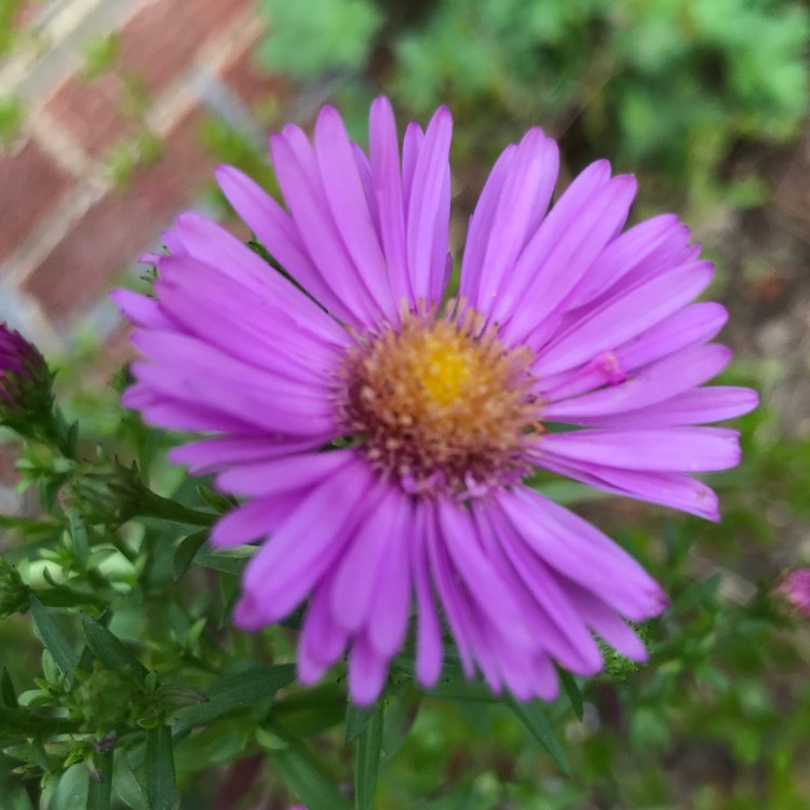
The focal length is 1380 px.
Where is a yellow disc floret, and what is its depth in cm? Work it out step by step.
Position in the image: (440, 403)
Edges: (347, 355), (524, 444)
Span in pixels = √((524 - 347)² + (444 - 355)²) = 198 px
True span ≈ 1.3 cm
Distance = focal length × true span / span in pixels = 1380 × 1.3 / 198 = 9.1 cm
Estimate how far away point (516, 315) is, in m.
0.090
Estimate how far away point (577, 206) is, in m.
0.084
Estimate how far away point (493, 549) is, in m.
0.081
